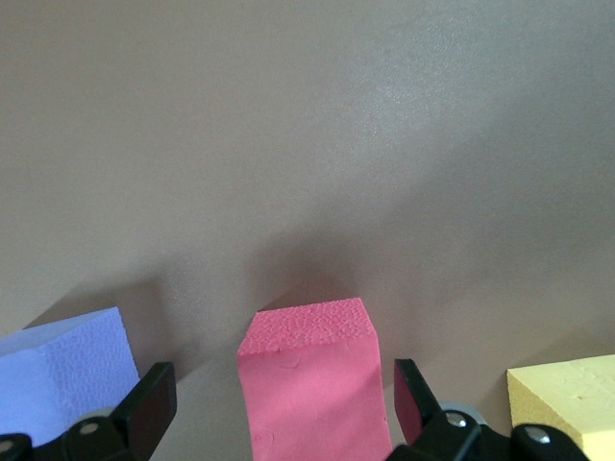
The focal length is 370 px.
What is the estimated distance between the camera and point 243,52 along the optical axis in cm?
19.7

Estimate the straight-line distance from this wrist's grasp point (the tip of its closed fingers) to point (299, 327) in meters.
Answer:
0.020

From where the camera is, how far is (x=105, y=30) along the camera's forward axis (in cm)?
19.8

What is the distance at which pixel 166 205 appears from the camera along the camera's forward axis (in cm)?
20.6

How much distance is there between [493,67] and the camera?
195 millimetres

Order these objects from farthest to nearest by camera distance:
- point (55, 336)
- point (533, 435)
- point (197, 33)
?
point (197, 33) → point (55, 336) → point (533, 435)

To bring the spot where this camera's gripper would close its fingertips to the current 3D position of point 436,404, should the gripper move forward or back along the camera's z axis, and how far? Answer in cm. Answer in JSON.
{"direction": "back", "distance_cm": 4.8}

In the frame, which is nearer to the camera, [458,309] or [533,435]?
[533,435]

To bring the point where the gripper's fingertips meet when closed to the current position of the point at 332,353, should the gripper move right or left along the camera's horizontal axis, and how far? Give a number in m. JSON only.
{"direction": "right", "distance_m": 0.020}

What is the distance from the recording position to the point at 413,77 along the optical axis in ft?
0.644

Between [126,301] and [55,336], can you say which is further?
[126,301]

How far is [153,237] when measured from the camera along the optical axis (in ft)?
0.680

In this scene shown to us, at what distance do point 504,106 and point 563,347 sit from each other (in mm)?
139

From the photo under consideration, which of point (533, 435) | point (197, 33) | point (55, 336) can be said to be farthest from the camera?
point (197, 33)

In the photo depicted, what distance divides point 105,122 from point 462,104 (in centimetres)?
19.4

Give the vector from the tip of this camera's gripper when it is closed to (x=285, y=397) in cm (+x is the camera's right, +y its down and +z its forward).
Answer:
(0.1, 0.8, -1.1)

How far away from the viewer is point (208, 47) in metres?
0.197

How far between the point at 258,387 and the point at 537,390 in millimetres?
142

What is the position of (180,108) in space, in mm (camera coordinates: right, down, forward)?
(-70, -67, 201)

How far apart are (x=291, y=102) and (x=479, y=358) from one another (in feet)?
0.582

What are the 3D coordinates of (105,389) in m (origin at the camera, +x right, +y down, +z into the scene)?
(-0.102, 0.079, 0.184)

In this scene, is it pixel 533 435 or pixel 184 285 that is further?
pixel 184 285

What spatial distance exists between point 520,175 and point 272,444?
0.597 feet

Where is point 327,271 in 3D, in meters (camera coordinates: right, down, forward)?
(0.010, 0.022, 0.207)

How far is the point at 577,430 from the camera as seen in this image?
158 millimetres

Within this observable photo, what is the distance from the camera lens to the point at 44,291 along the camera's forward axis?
0.694 feet

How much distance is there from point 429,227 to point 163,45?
0.569ft
